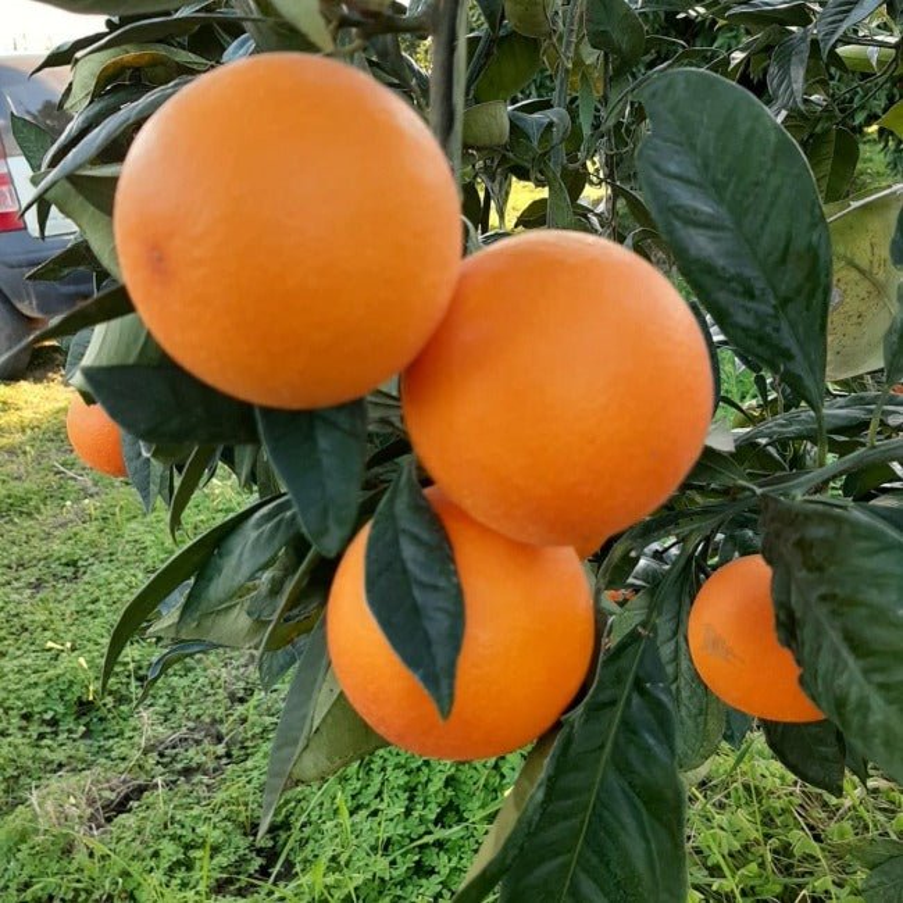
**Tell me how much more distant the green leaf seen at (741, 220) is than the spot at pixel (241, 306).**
13.8 centimetres.

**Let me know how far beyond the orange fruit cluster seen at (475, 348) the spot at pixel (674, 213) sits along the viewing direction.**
10.5 centimetres.

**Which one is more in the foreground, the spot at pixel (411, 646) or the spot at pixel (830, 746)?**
The spot at pixel (411, 646).

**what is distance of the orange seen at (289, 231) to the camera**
30.6 centimetres.

